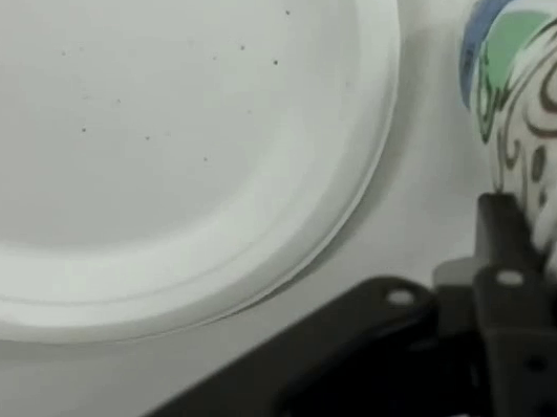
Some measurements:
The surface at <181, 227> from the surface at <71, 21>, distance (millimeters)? 85
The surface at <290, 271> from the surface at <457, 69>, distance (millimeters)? 99
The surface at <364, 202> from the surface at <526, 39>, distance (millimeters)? 122
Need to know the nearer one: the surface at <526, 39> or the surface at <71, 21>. surface at <526, 39>
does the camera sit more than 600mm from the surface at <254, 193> No
